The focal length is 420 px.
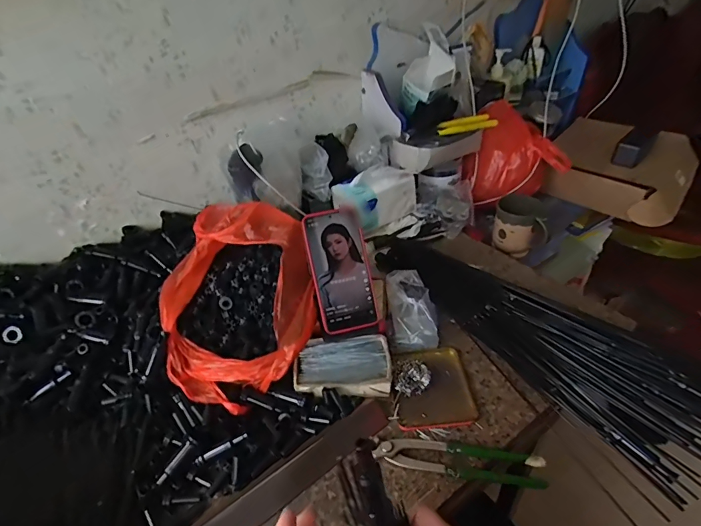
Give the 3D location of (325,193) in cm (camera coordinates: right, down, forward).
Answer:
(-4.9, -13.4, 82.0)

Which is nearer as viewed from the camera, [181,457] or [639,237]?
[181,457]

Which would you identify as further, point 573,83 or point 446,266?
point 573,83

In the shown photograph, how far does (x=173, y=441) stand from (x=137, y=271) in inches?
13.38

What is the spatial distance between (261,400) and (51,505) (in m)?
0.237

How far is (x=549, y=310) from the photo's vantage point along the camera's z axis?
0.613 meters

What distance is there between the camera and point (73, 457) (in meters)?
0.460

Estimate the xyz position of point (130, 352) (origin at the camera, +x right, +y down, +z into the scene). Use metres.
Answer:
(-0.300, 0.124, 0.561)

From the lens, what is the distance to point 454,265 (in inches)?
28.55

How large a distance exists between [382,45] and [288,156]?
37.5 centimetres

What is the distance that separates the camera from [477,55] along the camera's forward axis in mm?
1063

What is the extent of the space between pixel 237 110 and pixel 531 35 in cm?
88.3

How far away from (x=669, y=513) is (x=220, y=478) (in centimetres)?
48.8

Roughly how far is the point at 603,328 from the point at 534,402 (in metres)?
0.158

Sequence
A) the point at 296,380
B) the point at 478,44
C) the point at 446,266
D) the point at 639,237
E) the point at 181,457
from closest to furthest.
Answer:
the point at 181,457
the point at 296,380
the point at 446,266
the point at 478,44
the point at 639,237

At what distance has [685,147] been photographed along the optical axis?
3.328 feet

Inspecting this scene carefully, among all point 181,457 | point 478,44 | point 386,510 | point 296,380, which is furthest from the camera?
point 478,44

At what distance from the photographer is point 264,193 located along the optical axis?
74.6 centimetres

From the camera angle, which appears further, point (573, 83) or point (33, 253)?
point (573, 83)

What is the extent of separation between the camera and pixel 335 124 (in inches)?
36.95

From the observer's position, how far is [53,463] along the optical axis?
453 mm

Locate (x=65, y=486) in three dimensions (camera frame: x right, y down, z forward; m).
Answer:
(-0.309, 0.243, 0.436)

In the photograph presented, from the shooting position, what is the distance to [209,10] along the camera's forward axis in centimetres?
69.4
